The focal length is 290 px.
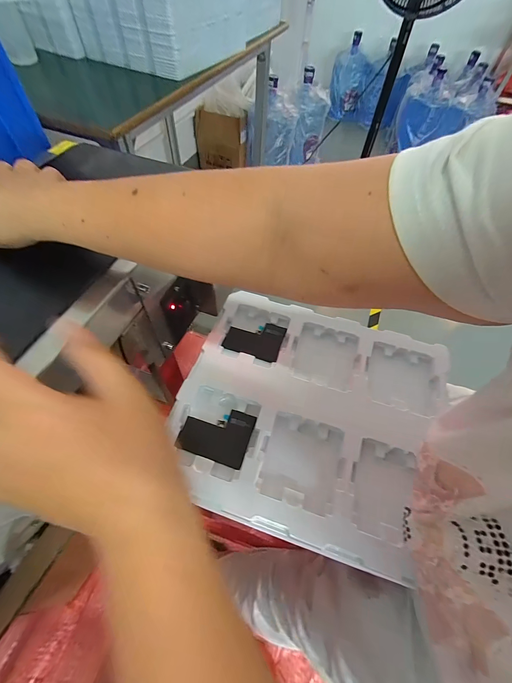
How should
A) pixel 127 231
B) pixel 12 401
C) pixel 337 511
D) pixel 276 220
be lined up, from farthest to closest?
pixel 337 511, pixel 127 231, pixel 276 220, pixel 12 401

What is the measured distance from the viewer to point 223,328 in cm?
41.0

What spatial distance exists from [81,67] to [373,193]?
95.6cm

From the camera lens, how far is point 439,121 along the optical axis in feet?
5.96

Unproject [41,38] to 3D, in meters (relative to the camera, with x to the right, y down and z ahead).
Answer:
(-0.514, -0.726, 0.686)

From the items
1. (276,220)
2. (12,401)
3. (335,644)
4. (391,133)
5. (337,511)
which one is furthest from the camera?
(391,133)

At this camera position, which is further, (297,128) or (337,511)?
(297,128)

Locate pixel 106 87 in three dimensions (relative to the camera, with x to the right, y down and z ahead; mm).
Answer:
(-377, -642, 725)

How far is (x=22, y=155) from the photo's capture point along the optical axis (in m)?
0.48

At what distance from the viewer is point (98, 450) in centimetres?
13.1

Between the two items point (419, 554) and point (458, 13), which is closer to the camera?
point (419, 554)

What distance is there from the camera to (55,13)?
0.64 meters

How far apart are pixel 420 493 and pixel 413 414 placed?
4.78 inches

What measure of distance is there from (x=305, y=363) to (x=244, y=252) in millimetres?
221

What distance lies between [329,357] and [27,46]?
996 millimetres

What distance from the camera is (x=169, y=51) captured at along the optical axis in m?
0.61

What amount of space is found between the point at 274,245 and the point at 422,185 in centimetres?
8.3

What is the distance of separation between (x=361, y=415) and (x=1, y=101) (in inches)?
27.09

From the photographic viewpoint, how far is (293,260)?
0.18 metres

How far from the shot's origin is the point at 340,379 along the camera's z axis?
366 millimetres

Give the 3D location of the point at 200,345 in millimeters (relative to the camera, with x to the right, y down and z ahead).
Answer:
(-199, 13, 1020)

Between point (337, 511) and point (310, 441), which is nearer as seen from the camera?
point (337, 511)

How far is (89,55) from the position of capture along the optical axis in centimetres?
68.9
